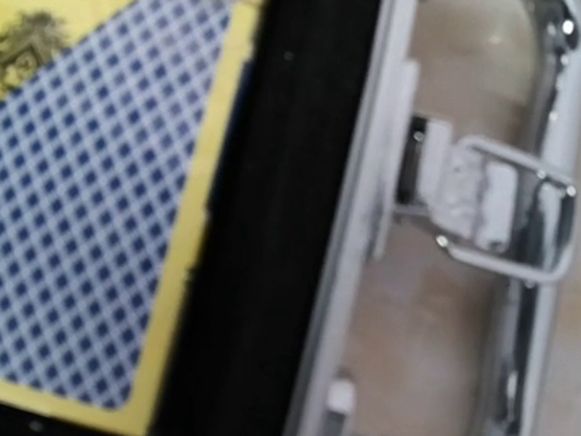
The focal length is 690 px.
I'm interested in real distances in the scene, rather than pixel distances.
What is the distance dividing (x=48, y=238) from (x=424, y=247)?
6.5 centimetres

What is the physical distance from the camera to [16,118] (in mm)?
96

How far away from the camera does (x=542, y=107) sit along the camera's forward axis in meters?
0.116

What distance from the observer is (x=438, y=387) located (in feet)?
0.389

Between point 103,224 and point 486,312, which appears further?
point 486,312

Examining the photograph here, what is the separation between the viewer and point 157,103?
0.096 meters

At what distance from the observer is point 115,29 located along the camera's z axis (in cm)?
9.8

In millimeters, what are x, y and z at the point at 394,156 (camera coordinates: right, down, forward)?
(13, -8, 89)

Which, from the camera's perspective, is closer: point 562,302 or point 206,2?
point 206,2

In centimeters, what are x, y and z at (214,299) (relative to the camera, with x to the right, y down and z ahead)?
(-1.0, 1.1, 9.4)

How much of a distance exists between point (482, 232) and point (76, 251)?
5.8 cm

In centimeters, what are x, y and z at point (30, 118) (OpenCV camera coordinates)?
(-3.8, -1.5, 9.6)

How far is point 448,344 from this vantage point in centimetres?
12.0

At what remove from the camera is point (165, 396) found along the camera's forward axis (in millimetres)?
92

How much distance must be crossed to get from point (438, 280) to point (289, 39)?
0.051m

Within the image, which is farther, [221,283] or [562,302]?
[562,302]

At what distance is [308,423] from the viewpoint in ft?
0.270

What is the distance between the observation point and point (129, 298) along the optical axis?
92 millimetres

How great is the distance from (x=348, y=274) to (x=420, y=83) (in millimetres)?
54
